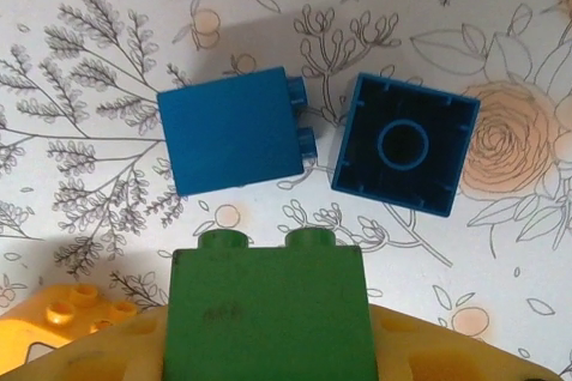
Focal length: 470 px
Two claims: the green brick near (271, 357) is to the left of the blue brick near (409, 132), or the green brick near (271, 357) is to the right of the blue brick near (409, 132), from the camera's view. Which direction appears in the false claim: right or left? right
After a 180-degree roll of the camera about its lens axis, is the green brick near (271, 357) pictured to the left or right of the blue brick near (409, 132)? right
